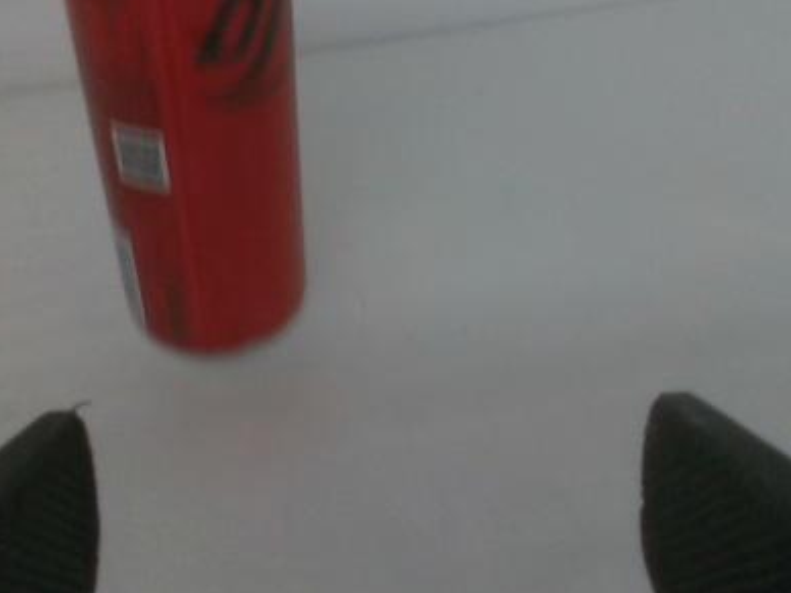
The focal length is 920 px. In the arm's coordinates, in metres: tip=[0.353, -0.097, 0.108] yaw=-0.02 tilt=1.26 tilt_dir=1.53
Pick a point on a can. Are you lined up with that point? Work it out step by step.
Can: at (184, 94)
Spot straight below the gripper: below the image
Gap right in the image ≈ -0.037 m
Gap up in the image ≈ 0.119 m
Image right, in the arm's axes = (cos(yaw), sin(yaw)) = (cos(-0.02), sin(-0.02)) = (1.000, -0.020)
Image up, in the arm's axes = (-sin(yaw), cos(yaw)) = (0.020, 1.000)
Move = gap right * image right + gap up * image up = -0.037 * (1.000, -0.020) + 0.119 * (0.020, 1.000) = (-0.035, 0.120) m
Goal = tip + move = (0.353, -0.097) + (-0.035, 0.120) = (0.318, 0.023) m
Length of the move = sqrt((-0.035)^2 + 0.120^2) = 0.125 m
Lined up (within 0.02 m)? 0.125 >= 0.02, so no
